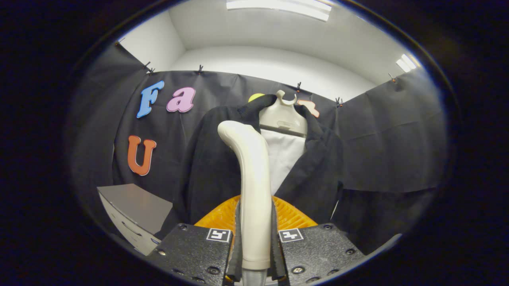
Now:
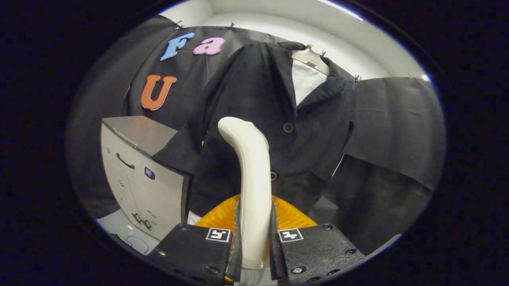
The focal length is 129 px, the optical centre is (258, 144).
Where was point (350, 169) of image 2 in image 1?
[351, 201]
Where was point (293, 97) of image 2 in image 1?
hidden
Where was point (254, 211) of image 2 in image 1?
on the gripper
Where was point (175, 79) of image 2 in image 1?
[154, 144]
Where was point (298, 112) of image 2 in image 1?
hidden
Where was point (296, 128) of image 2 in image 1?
hidden
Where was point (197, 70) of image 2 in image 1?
[174, 130]
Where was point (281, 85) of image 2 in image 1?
hidden
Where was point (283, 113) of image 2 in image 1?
hidden
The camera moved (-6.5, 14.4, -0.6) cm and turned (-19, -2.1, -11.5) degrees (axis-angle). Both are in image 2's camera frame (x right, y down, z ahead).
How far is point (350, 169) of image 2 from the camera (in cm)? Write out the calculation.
Same point in image 1: (351, 201)
Lens distortion: too large to triangulate
Depth ≈ 70.6 cm
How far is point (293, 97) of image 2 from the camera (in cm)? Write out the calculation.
Same point in image 1: hidden, so can't triangulate
Depth ≈ 23.9 cm
